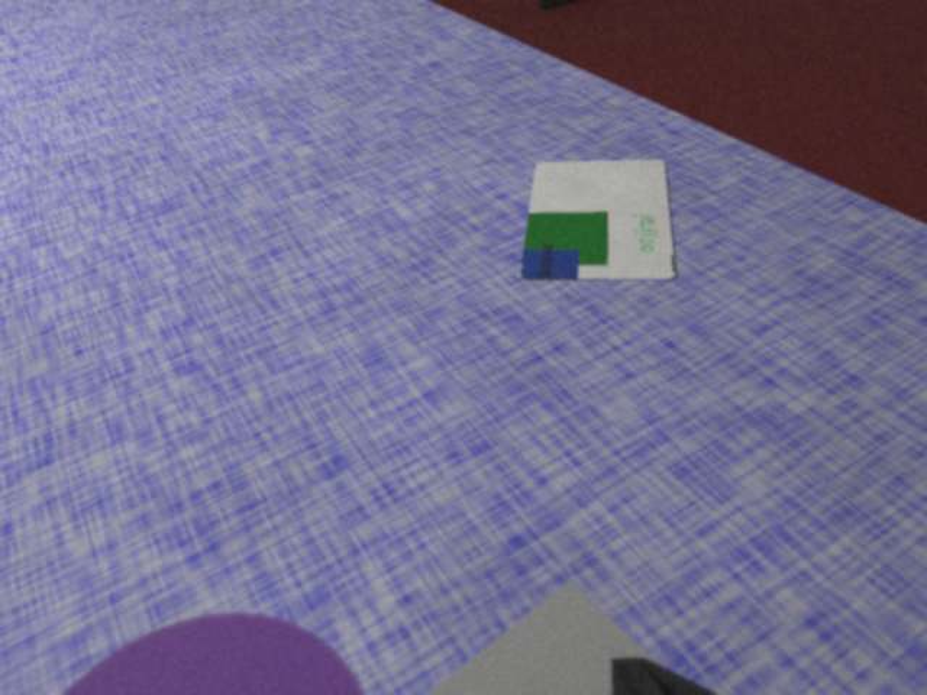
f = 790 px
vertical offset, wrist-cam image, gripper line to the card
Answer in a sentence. In the gripper frame, the vertical correction needed to align with the card is 4 inches up.
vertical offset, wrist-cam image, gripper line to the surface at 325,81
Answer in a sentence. In the gripper frame, the vertical correction needed to align with the surface at 325,81 is 8 inches up.
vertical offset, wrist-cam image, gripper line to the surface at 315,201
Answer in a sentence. In the gripper frame, the vertical correction needed to align with the surface at 315,201 is 5 inches up.
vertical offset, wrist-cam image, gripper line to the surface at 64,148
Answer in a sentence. In the gripper frame, the vertical correction needed to align with the surface at 64,148 is 6 inches up.
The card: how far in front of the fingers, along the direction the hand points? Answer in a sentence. The card lies ahead of the gripper tips, along the gripper axis, by 7 inches.
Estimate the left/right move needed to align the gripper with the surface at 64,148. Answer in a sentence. For the fingers to line up with the surface at 64,148, the hand should shift 8 inches left.
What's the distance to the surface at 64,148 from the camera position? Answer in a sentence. Measured from the camera, the surface at 64,148 is 16 inches away.
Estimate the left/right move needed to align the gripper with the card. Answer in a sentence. The left/right displacement of the card relative to the tool tip is 2 inches right.
